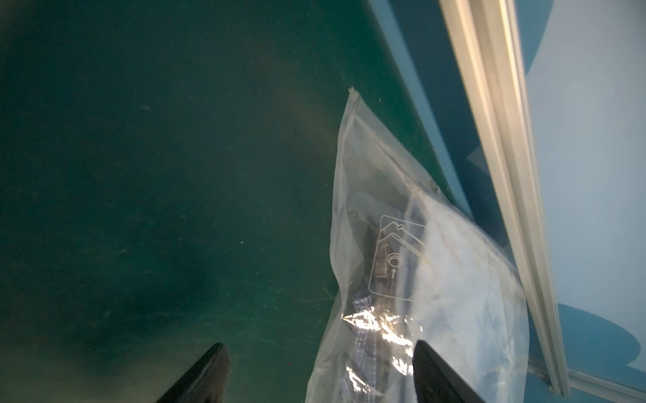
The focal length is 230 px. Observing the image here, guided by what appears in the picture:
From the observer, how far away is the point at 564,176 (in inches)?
9.72

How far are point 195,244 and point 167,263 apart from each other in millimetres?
13

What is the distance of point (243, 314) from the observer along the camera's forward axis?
0.126 metres

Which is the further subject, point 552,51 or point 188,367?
point 552,51

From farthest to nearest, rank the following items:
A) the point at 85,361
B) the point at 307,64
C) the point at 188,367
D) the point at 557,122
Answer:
the point at 557,122, the point at 307,64, the point at 188,367, the point at 85,361

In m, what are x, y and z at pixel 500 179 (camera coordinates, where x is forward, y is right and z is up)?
(0.204, 0.163, 0.021)

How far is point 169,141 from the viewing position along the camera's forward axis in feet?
0.336

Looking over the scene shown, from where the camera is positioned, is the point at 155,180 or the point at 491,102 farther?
the point at 491,102

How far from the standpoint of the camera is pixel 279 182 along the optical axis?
0.458 ft

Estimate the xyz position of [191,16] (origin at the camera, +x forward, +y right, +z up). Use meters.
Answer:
(0.106, -0.061, 0.083)

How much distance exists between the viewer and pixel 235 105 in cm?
12.1

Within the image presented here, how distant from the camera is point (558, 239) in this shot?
0.319 metres

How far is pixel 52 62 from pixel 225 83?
6.0 centimetres

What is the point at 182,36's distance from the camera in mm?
104

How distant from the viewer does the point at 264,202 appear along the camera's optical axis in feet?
0.437

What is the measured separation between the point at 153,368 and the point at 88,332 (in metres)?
0.030

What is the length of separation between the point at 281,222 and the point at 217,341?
0.221 ft
